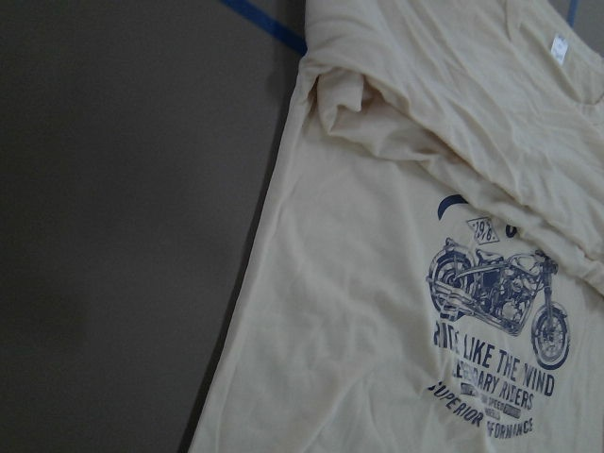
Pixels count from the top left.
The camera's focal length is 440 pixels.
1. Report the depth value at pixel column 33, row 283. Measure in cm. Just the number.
18
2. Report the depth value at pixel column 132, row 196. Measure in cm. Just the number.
20
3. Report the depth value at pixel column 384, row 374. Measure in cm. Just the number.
27
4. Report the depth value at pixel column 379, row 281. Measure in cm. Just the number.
27
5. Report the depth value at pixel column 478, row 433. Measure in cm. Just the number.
31
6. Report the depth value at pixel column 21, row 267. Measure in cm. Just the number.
18
